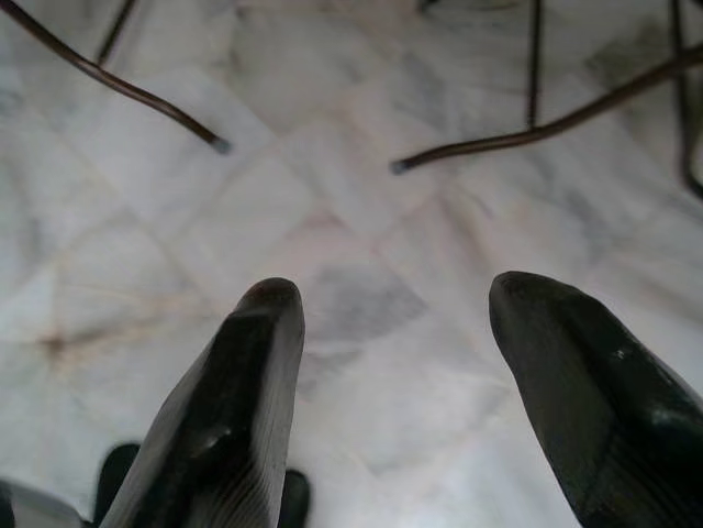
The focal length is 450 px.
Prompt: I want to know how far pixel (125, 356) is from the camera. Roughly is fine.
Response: 69 centimeters.

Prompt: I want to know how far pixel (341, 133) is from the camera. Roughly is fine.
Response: 84 centimeters.

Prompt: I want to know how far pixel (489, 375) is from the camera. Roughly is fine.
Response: 69 centimeters.

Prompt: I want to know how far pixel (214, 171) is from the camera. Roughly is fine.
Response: 82 centimeters.

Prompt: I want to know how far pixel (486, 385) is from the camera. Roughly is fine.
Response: 69 centimeters.

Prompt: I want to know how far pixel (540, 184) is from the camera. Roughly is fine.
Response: 83 centimeters.

